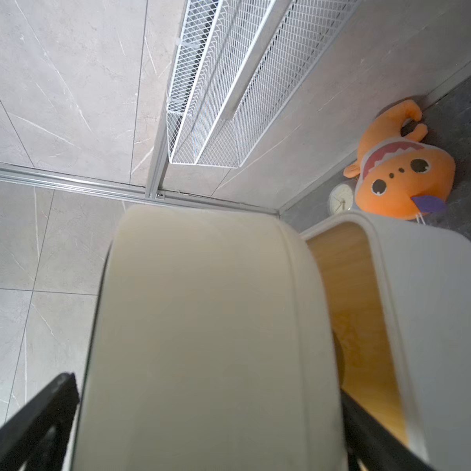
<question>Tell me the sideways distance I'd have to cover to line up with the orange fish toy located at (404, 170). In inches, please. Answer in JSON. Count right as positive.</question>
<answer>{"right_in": 11.7}</answer>
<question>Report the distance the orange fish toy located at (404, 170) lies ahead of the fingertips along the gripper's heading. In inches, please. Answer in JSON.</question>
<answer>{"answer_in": 12.5}</answer>
